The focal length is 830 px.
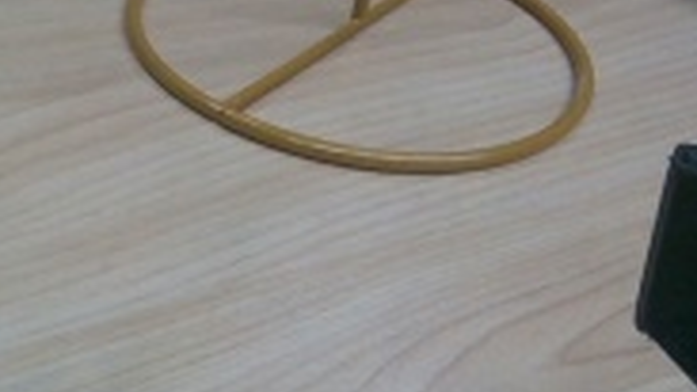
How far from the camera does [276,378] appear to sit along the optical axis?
0.570 feet

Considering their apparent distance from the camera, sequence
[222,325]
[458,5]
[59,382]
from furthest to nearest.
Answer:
[458,5]
[222,325]
[59,382]

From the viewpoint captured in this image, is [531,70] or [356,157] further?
[531,70]

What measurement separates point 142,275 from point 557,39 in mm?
191

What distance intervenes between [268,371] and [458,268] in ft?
0.20

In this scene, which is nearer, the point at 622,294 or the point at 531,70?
the point at 622,294

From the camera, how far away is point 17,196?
0.20 meters

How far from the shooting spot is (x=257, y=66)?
265 millimetres

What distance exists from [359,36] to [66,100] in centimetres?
10.9

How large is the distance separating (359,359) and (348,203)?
0.169 feet

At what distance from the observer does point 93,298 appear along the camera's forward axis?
0.588ft

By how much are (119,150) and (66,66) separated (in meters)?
0.05

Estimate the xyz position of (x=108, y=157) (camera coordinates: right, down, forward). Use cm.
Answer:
(-6.5, -1.0, 21.7)

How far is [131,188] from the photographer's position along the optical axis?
20.9cm

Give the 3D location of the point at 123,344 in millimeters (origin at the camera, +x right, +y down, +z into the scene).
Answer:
(-48, 32, 172)

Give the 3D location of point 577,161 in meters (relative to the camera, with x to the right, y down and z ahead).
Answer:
(0.065, -0.010, 0.257)

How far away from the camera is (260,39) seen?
10.96 inches

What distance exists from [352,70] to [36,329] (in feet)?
0.47

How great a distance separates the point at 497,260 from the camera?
0.710ft

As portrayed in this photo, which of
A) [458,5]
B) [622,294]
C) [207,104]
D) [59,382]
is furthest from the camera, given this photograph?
[458,5]

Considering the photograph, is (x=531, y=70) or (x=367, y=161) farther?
(x=531, y=70)

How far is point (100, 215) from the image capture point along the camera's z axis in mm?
200

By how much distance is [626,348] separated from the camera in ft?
0.67
